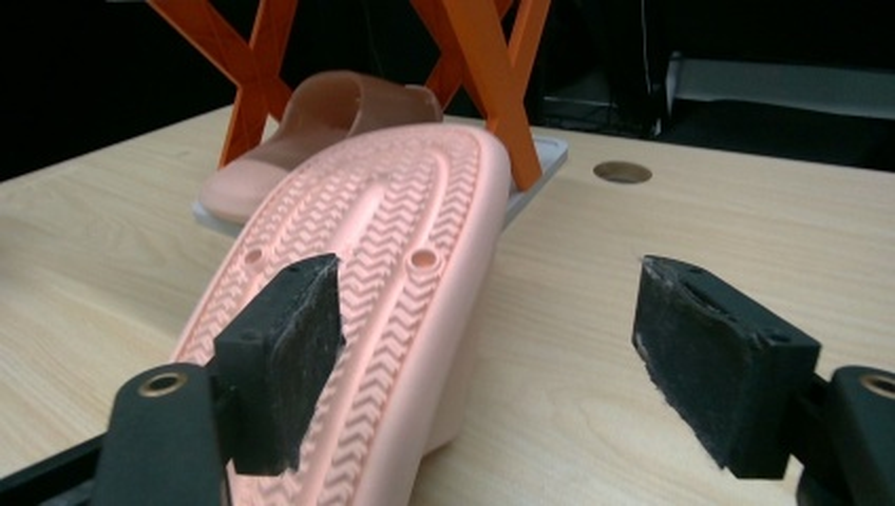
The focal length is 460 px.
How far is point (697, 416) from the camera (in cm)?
7.8
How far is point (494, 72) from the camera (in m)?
0.261
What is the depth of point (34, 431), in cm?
21.1
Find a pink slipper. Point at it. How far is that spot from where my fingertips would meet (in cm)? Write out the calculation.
Where the fingertips would meet: at (483, 279), depth ≈ 11.2 cm
Pink slipper: at (347, 104), depth ≈ 39.8 cm
Ahead = object depth − fingertip depth = 39.8 − 11.2 = 28.6 cm
Right of the fingertips ≈ -9.5 cm
Down from the fingertips ≈ -13.5 cm
Straight-line distance = √(ahead² + right² + down²) = √(28.6² + (-9.5)² + (-13.5)²) = 33.0 cm
